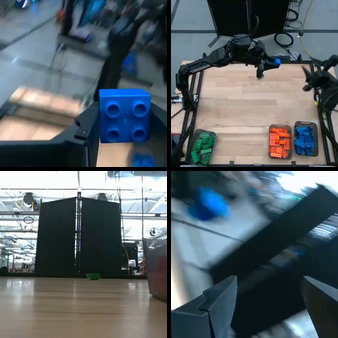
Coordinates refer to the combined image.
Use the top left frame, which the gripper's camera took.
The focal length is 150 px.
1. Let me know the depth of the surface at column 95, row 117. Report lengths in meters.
0.08 m from the camera.
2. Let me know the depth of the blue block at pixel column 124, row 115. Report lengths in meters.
0.09 m from the camera.
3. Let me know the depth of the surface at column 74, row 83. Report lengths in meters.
2.34 m from the camera.
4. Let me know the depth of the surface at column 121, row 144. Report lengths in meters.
0.60 m from the camera.
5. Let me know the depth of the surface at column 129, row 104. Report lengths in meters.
0.09 m from the camera.
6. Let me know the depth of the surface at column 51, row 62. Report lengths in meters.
2.65 m from the camera.
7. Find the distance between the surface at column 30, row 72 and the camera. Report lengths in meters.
The depth is 2.30 m.
